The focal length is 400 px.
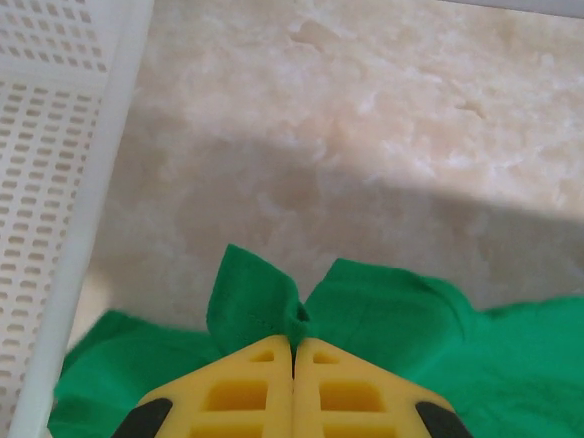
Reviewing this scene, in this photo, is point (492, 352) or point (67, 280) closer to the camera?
point (67, 280)

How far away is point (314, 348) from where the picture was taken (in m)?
0.085

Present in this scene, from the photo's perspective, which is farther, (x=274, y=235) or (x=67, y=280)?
(x=274, y=235)

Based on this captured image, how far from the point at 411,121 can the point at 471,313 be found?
163mm

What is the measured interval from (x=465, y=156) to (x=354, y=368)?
0.305 m

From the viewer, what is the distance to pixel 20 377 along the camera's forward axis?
0.255 m

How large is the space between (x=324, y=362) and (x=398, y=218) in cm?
24.8

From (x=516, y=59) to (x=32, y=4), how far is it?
1.304ft

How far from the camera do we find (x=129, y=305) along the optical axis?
274mm

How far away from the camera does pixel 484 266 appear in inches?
12.38

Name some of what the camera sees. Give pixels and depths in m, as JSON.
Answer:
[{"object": "basket", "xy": [38, 172], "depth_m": 0.286}, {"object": "tabletop", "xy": [378, 122], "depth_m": 0.332}]

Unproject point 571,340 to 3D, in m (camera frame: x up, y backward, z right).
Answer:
(-0.090, -0.288, 0.206)

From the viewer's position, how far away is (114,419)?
0.696 feet

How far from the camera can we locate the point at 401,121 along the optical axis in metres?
0.335

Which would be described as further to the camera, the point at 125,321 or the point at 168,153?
the point at 168,153

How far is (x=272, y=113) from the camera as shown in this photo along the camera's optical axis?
1.053 ft

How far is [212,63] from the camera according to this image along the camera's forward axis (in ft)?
1.065

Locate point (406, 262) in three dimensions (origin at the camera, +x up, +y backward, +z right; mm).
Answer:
(-34, -307, 89)
